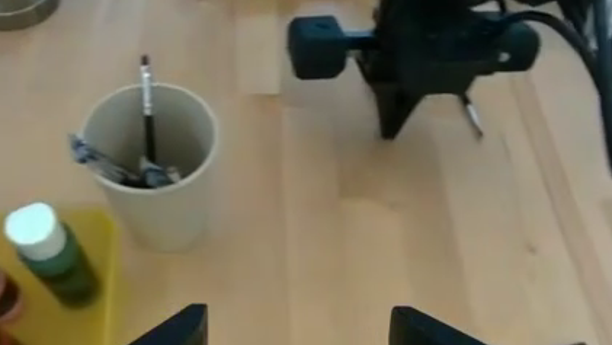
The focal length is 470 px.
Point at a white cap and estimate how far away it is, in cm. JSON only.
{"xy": [35, 232], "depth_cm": 25.5}
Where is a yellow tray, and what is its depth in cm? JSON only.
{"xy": [64, 335], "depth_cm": 33.2}
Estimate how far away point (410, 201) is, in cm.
40.2
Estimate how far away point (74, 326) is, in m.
0.335
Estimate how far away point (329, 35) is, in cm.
35.9
